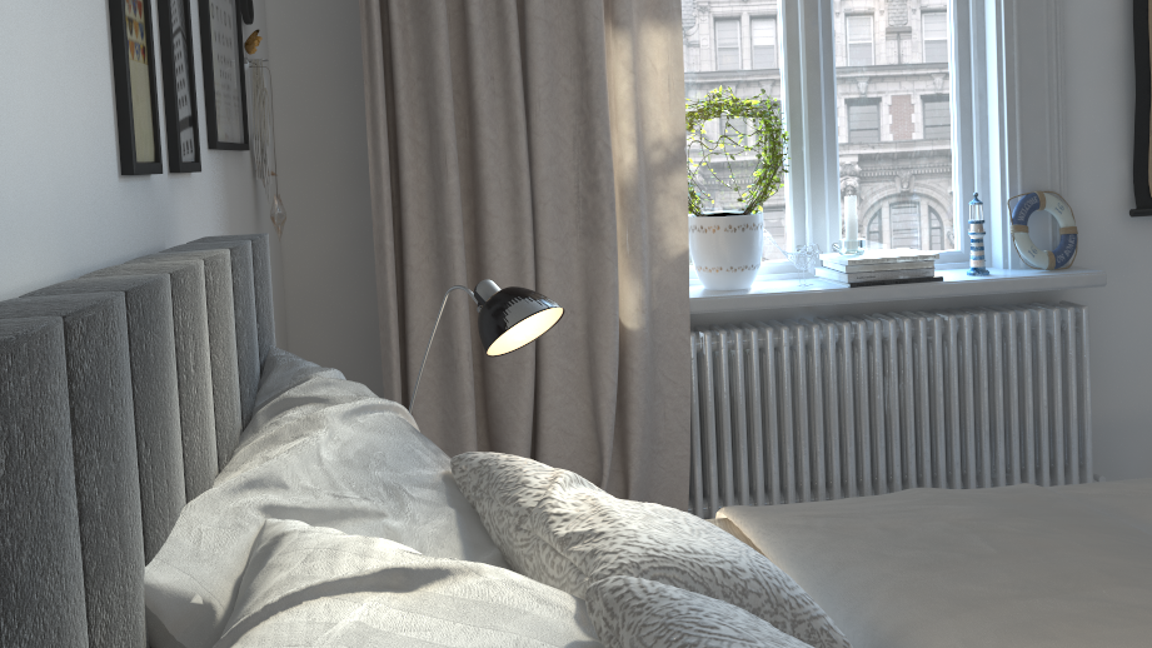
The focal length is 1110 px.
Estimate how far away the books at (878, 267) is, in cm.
314.2
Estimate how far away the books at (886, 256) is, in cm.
314.1
